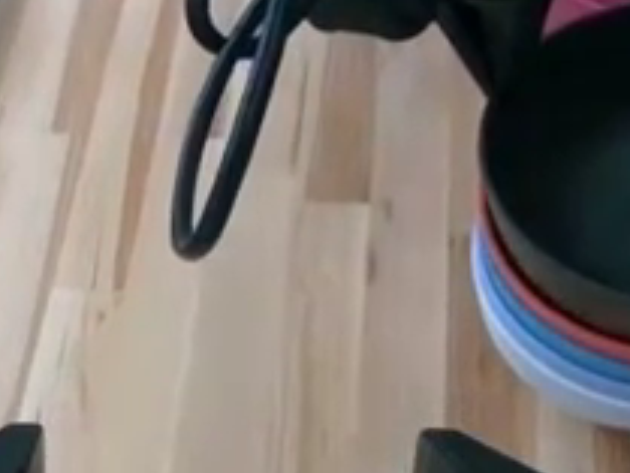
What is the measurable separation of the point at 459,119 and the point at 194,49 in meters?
0.18

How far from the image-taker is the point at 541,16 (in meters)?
0.40

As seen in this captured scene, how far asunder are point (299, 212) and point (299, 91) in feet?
0.31

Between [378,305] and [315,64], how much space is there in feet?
0.61

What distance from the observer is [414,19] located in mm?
345

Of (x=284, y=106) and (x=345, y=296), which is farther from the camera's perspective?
(x=284, y=106)

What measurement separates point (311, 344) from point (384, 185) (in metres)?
0.11

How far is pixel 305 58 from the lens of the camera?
651 millimetres

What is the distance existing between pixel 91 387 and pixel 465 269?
0.21 m

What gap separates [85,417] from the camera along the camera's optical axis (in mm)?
506

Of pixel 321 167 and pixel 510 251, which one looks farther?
pixel 321 167

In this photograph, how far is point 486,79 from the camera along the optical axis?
0.42 m

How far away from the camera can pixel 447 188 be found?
0.58m

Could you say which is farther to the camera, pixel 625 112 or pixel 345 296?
pixel 345 296

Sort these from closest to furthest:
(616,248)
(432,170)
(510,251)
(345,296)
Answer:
(510,251) < (616,248) < (345,296) < (432,170)

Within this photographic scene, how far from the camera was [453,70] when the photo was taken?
639 millimetres

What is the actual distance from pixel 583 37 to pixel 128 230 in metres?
0.27

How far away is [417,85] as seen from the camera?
63.3 cm

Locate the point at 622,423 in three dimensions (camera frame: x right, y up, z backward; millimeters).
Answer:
(131, -82, -445)

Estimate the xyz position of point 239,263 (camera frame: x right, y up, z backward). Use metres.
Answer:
(-0.044, -0.016, -0.560)

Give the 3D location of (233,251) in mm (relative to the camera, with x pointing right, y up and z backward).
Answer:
(-48, -9, -565)

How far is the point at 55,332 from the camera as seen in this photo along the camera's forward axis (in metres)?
0.54

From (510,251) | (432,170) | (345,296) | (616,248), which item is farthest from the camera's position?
(432,170)
